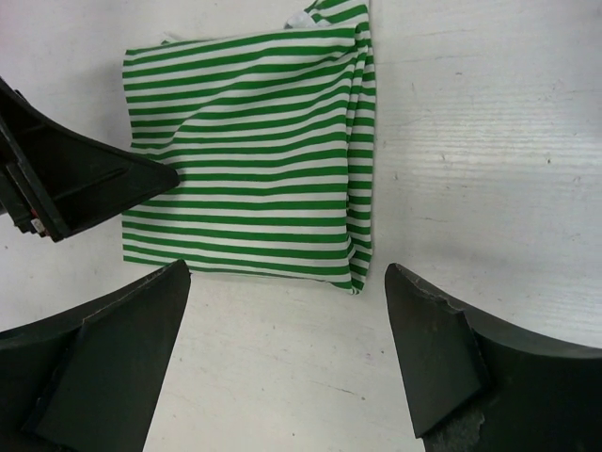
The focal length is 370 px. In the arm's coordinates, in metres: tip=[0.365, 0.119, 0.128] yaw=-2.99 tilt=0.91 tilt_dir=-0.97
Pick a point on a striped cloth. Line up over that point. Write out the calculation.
Striped cloth: pixel (260, 118)
Where the gripper would land: (372, 243)
Gap right in the picture ≈ -0.080 m
Gap up in the picture ≈ 0.085 m
Picture right, in the arm's axes = (cos(yaw), sin(yaw)) = (cos(-2.99), sin(-2.99)) = (-0.989, -0.151)
Picture up, in the arm's axes = (-sin(yaw), cos(yaw)) = (0.151, -0.989)
Move = gap right × picture right + gap up × picture up = -0.080 × (-0.989, -0.151) + 0.085 × (0.151, -0.989) = (0.092, -0.072) m
Goal = tip + move = (0.365, 0.119) + (0.092, -0.072) = (0.457, 0.047) m
Distance to move = √(0.092² + (-0.072)²) = 0.117 m
Lined up already (within 0.02 m)? 0.117 ≥ 0.02, so no
